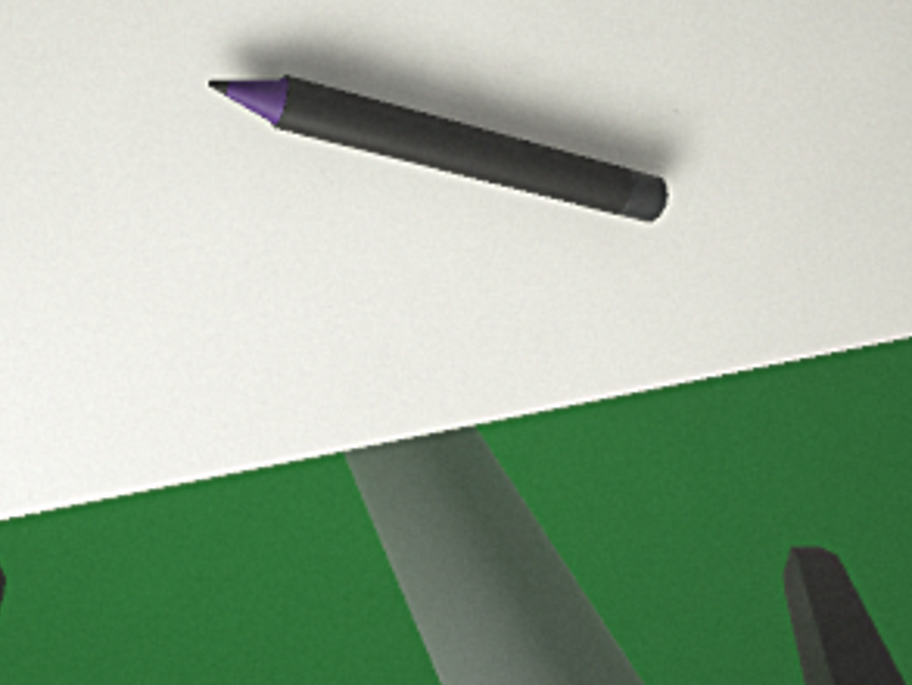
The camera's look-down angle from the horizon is 59°.
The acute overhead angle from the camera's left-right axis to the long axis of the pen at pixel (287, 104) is 19°.
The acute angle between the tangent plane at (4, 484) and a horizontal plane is 0°.
